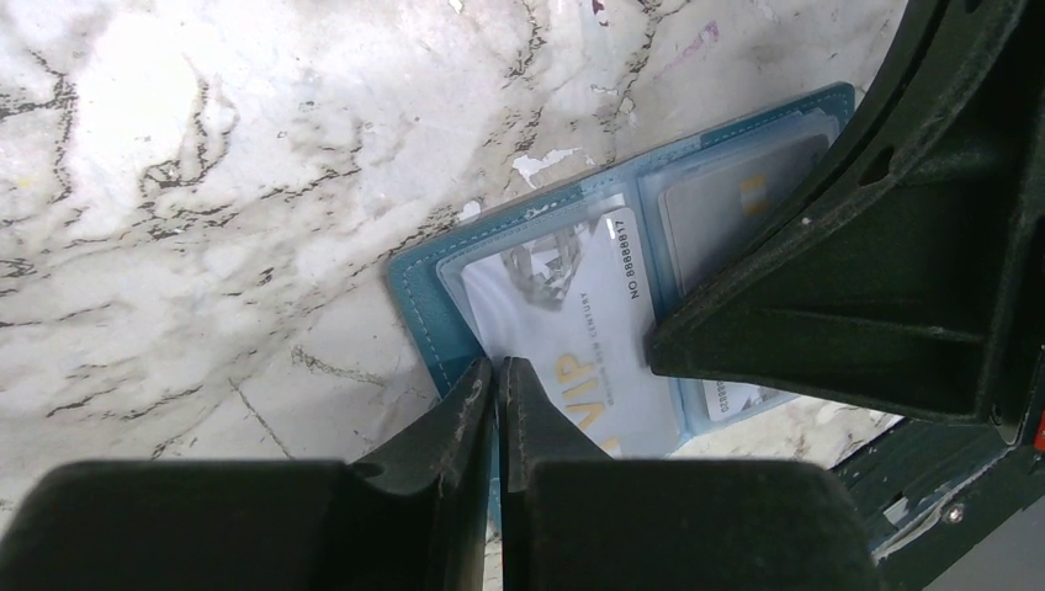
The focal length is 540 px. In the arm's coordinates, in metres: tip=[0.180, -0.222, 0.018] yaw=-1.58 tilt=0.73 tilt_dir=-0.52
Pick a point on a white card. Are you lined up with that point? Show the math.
White card: pixel (560, 302)
Where the gripper would land if lowered vertically: (491, 359)
Gap right in the image ≈ 0.019 m
Gap up in the image ≈ 0.017 m
Image right, in the arm's axes = (cos(yaw), sin(yaw)) = (cos(-1.58), sin(-1.58)) = (-0.009, -1.000)
Image up, in the arm's axes = (-sin(yaw), cos(yaw)) = (1.000, -0.009)
Move = gap right * image right + gap up * image up = 0.019 * (-0.009, -1.000) + 0.017 * (1.000, -0.009) = (0.017, -0.019) m
Goal = tip + move = (0.180, -0.222) + (0.017, -0.019) = (0.197, -0.241) m
Distance to move = sqrt(0.017^2 + (-0.019)^2) = 0.025 m
Lined up (within 0.02 m)? 0.025 >= 0.02, so no
